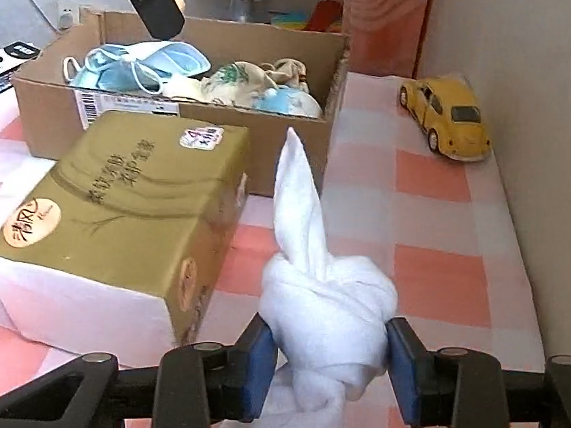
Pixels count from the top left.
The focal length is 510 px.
Wiping the photo from its right edge toward its left edge, which gets reached sooner, the yellow toy car or the gold tissue pack?
a. the yellow toy car
b. the gold tissue pack
Answer: a
Measuring distance in pixels from the image's bottom edge, which of the yellow toy car or the gold tissue pack is farther?
a. the yellow toy car
b. the gold tissue pack
Answer: a
An instruction says 'move ___ from the yellow toy car to reach the gold tissue pack' in the camera's view. Which word would make it wrong, right or left?
a. right
b. left
Answer: a
If a depth image from this camera shows near things brighter, would the gold tissue pack appear brighter than the yellow toy car?
a. yes
b. no
Answer: a
Moving straight from the camera at a steady speed, which of the yellow toy car or the gold tissue pack would be reached later?
a. the yellow toy car
b. the gold tissue pack
Answer: a
If your eyes travel up the frame, which of the gold tissue pack or the yellow toy car is the final one they meet?
a. the gold tissue pack
b. the yellow toy car
Answer: b
